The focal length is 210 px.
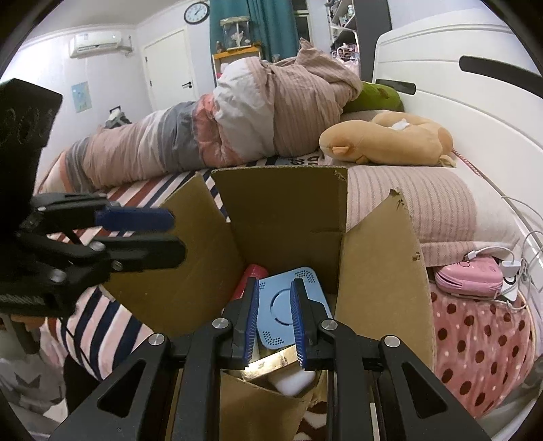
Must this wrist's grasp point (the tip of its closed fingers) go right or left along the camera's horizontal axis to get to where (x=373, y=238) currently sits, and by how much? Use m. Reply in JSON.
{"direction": "right", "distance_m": 0.077}

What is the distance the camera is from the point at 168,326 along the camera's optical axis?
13.9 centimetres

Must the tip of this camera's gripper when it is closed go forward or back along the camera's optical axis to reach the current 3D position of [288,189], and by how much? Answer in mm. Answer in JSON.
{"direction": "forward", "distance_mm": 55}

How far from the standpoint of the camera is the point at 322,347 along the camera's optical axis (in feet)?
0.229

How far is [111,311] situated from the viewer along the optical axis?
270 mm

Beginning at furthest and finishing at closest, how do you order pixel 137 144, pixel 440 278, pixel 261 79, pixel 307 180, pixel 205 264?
pixel 137 144 → pixel 261 79 → pixel 440 278 → pixel 205 264 → pixel 307 180

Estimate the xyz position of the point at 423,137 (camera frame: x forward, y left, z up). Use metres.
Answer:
(0.330, -0.330, 0.204)

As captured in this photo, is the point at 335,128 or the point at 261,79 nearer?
the point at 335,128

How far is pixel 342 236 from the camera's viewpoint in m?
0.196

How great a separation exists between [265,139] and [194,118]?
0.240 metres

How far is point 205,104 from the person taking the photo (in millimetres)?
555

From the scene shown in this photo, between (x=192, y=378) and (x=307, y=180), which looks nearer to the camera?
(x=192, y=378)

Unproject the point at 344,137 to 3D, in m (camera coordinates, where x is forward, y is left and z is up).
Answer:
(0.377, -0.150, 0.192)

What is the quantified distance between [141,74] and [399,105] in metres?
3.614

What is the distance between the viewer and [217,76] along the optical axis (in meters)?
2.037

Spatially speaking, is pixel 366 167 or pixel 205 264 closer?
pixel 205 264

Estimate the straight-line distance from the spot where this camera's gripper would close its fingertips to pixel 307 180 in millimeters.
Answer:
95

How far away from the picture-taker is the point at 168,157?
0.612 meters

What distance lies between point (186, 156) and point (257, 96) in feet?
0.987

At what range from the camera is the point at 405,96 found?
62.6 cm

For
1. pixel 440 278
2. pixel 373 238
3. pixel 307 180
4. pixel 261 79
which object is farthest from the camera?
pixel 261 79

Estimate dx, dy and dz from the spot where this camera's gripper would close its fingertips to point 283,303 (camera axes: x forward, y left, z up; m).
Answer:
(0.085, -0.013, -0.039)

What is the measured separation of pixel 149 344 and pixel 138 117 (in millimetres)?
3534

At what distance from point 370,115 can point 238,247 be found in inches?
25.48

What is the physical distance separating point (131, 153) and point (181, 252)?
0.718 m

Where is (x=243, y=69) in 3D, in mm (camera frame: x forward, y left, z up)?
(465, 79, 466)

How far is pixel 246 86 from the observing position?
18.37 inches
